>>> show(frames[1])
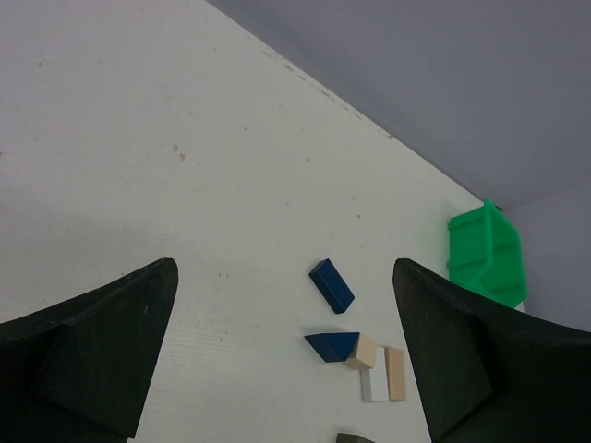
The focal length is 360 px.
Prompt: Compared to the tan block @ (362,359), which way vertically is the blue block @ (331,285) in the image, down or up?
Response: up

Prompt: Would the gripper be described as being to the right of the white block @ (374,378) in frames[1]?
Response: no

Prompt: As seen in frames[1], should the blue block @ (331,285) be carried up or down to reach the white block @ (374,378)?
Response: down

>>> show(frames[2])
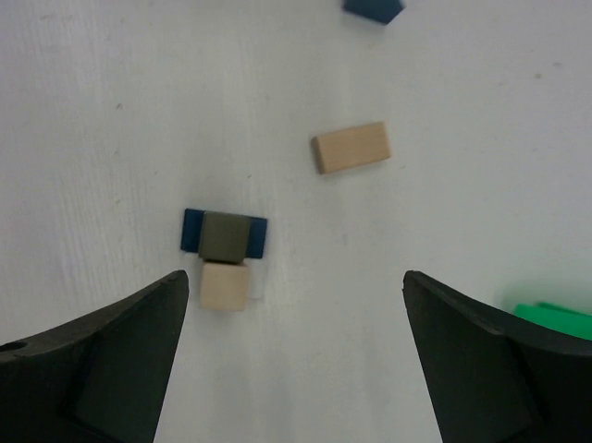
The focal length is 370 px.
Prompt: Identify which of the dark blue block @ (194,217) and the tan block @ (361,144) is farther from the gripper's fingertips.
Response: the tan block

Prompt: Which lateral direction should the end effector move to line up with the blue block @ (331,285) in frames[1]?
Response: right

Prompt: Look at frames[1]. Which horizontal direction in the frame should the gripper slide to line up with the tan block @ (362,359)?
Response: right

